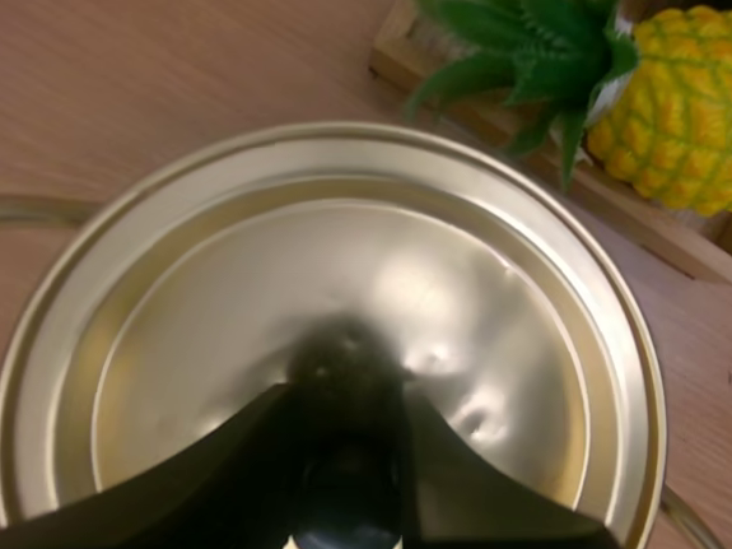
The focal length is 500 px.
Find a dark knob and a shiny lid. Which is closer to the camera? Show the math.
Dark knob: pixel (348, 526), depth ≈ 10.7 cm
Shiny lid: pixel (373, 266), depth ≈ 13.1 cm
Depths: 10.7 < 13.1
Closer to the camera: dark knob
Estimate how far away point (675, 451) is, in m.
0.219
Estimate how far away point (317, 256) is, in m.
0.130
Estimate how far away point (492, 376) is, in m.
0.135
